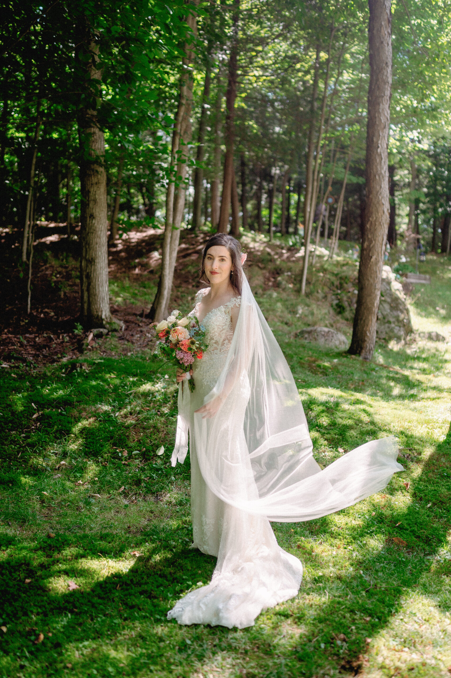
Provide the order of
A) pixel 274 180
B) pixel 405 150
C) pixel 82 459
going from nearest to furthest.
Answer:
pixel 82 459, pixel 405 150, pixel 274 180

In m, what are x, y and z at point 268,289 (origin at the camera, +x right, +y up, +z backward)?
(1.36, 1.55, -14.10)

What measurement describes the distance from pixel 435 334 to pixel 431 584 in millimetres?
10867

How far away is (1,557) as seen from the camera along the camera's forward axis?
352cm

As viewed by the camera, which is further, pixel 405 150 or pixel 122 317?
pixel 405 150

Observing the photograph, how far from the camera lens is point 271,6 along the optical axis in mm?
11641

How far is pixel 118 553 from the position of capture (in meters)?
3.84

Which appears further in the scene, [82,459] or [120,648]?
[82,459]

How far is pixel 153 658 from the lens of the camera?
2662 millimetres

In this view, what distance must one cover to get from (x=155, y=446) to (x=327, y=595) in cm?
314

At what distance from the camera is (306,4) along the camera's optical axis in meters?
11.8

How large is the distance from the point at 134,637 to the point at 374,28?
10.8 metres

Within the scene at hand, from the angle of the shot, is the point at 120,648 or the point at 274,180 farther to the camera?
the point at 274,180

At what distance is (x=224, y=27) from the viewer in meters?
10.7

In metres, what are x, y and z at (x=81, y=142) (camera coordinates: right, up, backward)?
(-2.40, 3.26, -7.44)

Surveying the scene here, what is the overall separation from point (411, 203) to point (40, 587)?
26.3m

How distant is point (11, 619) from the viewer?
2904mm

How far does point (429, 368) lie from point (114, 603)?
353 inches

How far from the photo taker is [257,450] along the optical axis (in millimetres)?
3828

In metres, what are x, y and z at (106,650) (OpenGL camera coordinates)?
(-0.72, -1.87, -2.69)

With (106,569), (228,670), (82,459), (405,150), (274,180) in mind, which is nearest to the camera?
(228,670)

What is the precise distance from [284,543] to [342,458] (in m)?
0.97

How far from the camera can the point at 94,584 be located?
131 inches
